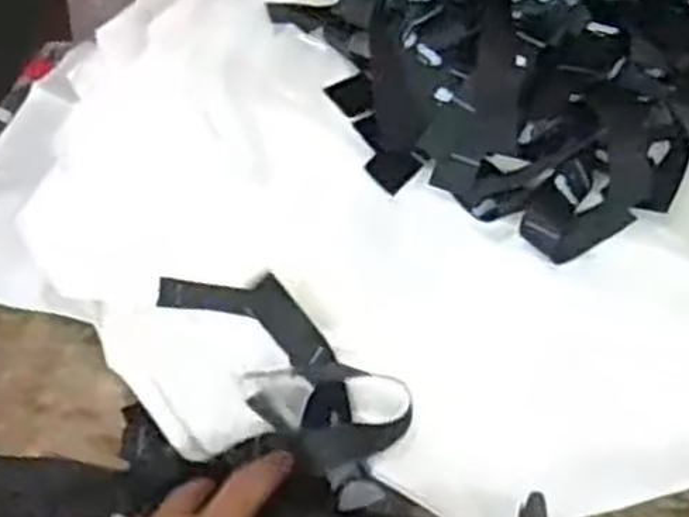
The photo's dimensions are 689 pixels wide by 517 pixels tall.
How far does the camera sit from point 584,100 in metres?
0.64

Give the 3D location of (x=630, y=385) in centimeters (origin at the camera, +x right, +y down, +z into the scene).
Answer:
(16.7, 7.4, 58.1)

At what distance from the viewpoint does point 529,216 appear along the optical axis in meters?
0.59

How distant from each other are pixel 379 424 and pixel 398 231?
0.374 ft

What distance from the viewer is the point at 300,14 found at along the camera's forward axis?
0.65 meters

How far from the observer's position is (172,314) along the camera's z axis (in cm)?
61.0

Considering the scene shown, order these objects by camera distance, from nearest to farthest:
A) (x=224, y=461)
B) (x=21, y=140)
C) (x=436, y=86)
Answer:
(x=224, y=461) → (x=436, y=86) → (x=21, y=140)

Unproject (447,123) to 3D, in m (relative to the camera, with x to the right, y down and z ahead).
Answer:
(0.064, -0.084, 0.625)

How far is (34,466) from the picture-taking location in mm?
611

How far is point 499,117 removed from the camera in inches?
24.64

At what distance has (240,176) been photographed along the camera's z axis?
604 mm

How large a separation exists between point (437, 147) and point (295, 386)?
169 millimetres

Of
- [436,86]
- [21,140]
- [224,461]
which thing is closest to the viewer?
[224,461]

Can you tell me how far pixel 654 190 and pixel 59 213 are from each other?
14.59 inches

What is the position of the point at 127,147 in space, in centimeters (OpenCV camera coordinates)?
(-13.2, -6.9, 63.6)

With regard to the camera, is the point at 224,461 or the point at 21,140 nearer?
the point at 224,461

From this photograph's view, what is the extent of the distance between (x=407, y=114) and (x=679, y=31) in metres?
0.24

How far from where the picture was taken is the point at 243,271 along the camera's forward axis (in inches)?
24.39

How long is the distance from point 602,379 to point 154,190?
0.951ft

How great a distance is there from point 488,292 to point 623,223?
0.315ft

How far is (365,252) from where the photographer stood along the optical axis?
1.986 feet

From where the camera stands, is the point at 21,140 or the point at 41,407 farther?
the point at 21,140
